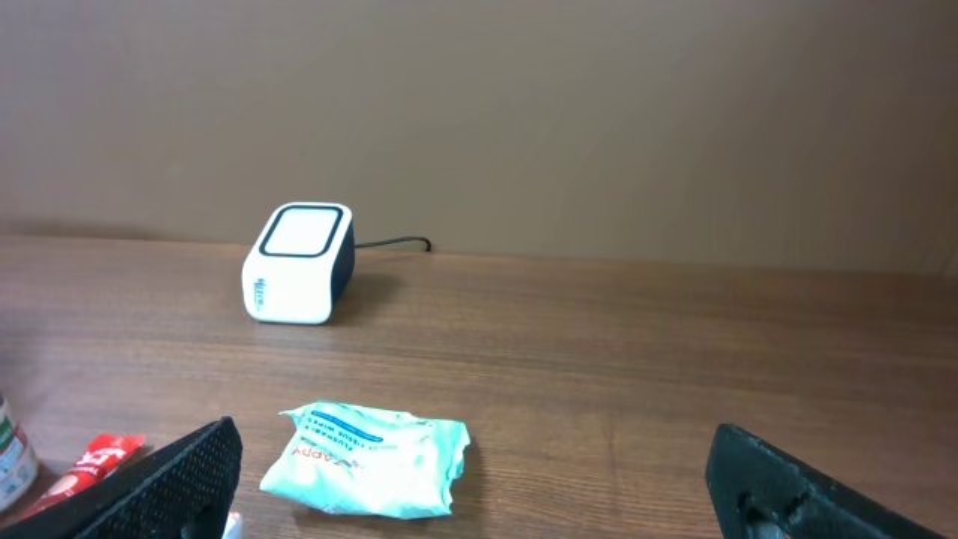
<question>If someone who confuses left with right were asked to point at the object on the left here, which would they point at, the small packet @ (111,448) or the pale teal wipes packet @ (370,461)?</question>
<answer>the pale teal wipes packet</answer>
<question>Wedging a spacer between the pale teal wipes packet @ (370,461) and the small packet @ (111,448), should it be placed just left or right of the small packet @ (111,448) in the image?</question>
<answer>right</answer>
